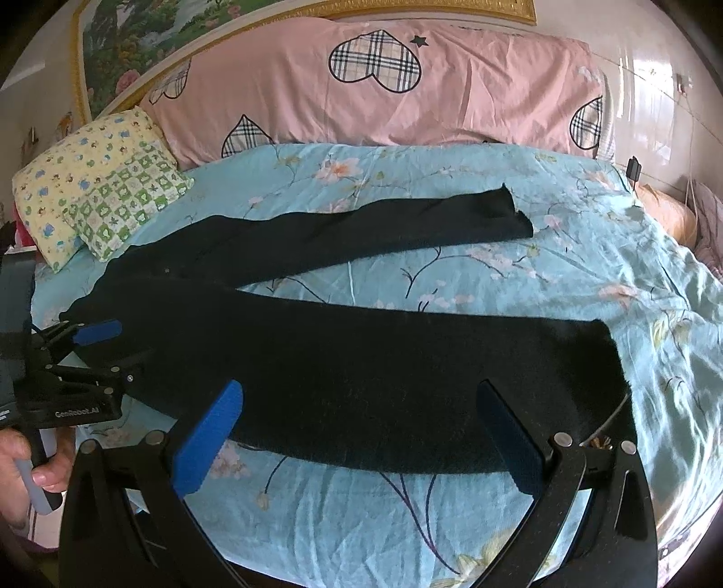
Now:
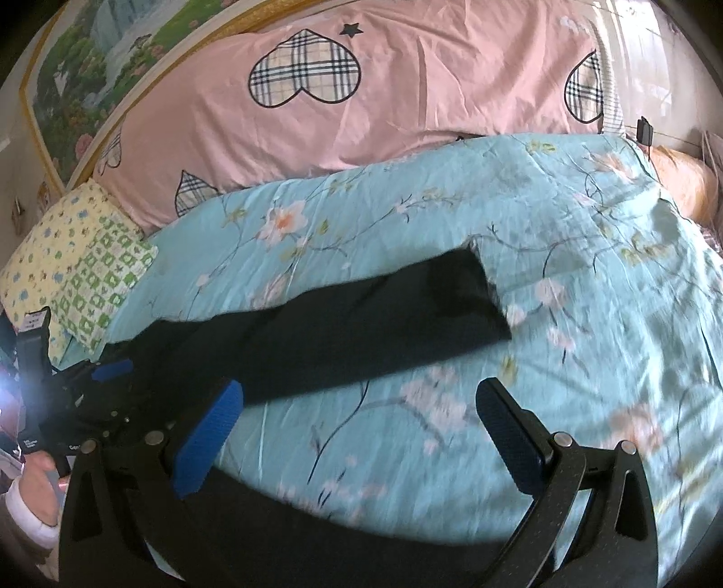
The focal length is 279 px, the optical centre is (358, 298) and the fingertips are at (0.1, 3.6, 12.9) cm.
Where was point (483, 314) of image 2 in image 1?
[514, 218]
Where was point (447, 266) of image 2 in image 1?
[486, 196]
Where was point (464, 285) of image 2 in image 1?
[499, 205]
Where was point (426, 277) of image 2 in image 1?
[471, 201]
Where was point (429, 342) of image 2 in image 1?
[480, 228]
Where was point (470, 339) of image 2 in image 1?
[507, 228]
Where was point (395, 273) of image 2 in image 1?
[448, 198]
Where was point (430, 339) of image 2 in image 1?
[481, 227]
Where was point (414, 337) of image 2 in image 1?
[469, 225]
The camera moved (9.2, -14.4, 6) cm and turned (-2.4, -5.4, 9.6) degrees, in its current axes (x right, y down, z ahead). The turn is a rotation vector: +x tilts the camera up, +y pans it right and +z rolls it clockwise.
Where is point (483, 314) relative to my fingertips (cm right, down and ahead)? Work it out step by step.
In image 1: (514, 218)
Lens distortion: too large to triangulate
Depth by eye ≈ 19.1 cm
Right of the camera ≈ 9.2 cm
Down from the camera ≈ 1.2 cm
Offset = (right, down, depth) − fingertips = (9.2, 1.2, 19.1) − (0.1, 3.6, 12.9) = (9.1, -2.4, 6.2) cm
Between the fingers? no
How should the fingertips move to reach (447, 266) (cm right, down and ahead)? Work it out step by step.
In image 1: (486, 196)
Lens distortion: too large to triangulate
Depth by eye ≈ 23.5 cm
Right of the camera ≈ 7.8 cm
Down from the camera ≈ -2.8 cm
Offset = (right, down, depth) − fingertips = (7.8, -2.8, 23.5) − (0.1, 3.6, 12.9) = (7.7, -6.4, 10.6) cm
Between the fingers? no
